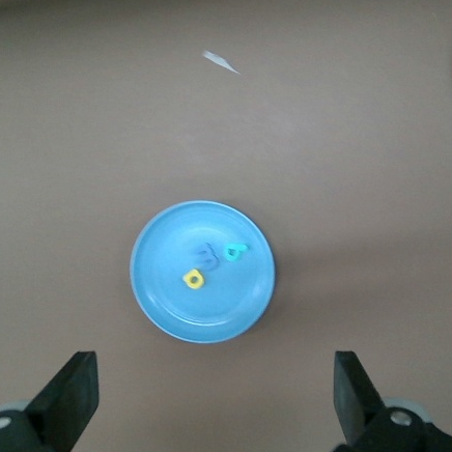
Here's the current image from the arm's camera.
Which way should I jog the tool to line it up with the blue plate located at 203,235, left or right? left
Along the approach axis only, how far from the fingertips to the blue plate located at 203,235? roughly 0.40 metres
